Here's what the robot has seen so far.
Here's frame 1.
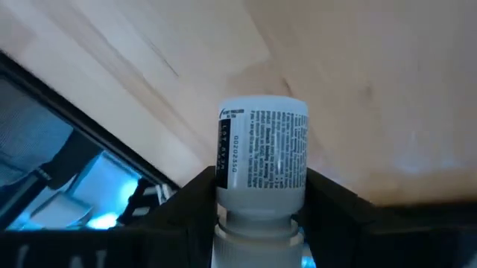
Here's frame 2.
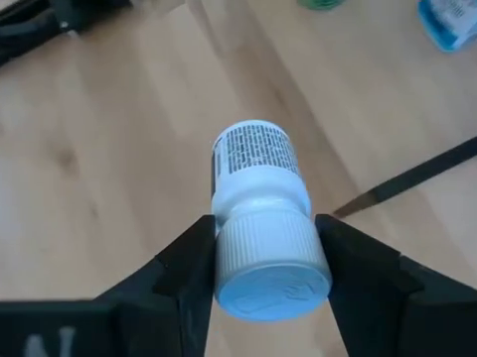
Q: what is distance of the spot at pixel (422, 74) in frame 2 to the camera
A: 24.8 centimetres
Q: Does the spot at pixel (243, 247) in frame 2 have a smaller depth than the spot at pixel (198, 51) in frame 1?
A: Yes
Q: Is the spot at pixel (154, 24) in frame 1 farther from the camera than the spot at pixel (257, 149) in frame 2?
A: Yes
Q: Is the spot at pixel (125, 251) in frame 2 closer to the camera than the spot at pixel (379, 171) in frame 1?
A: No
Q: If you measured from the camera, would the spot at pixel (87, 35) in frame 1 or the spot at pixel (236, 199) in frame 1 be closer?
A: The spot at pixel (236, 199) in frame 1
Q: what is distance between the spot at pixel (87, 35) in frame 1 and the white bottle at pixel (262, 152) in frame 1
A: 16.1 centimetres
